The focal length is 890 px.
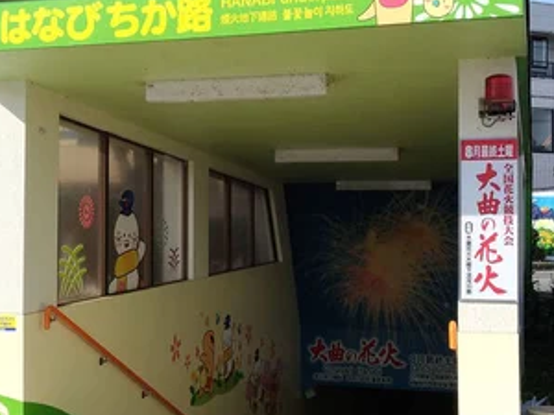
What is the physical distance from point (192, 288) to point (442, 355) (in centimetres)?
633

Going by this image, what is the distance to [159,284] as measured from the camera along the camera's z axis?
31.2 ft

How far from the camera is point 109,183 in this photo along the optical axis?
8.39 metres

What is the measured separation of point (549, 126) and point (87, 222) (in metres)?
35.3

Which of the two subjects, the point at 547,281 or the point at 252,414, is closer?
the point at 252,414

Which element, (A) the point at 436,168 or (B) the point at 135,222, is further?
(A) the point at 436,168

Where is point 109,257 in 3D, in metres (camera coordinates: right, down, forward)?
(-1.59, 0.47, 8.40)

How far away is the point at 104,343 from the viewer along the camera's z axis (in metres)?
7.97

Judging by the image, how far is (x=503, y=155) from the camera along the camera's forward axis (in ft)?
20.7

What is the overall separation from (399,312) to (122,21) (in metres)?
10.4

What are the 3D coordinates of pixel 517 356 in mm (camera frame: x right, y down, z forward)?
(1621, 1008, 6134)

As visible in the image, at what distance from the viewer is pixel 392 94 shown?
24.7 ft

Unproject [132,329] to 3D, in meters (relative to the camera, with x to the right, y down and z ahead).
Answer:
(-1.41, 1.18, 8.58)

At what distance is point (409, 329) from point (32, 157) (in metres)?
9.72

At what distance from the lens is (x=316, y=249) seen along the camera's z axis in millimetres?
15568

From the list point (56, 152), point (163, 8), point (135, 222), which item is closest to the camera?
point (163, 8)

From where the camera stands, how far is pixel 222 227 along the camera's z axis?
467 inches

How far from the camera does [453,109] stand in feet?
27.2

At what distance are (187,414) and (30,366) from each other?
349 centimetres

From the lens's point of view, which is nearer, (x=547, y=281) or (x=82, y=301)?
(x=82, y=301)

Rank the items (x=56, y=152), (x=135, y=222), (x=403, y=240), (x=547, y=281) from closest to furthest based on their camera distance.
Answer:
(x=56, y=152), (x=135, y=222), (x=403, y=240), (x=547, y=281)

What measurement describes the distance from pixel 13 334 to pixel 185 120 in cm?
292

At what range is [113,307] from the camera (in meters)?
8.18
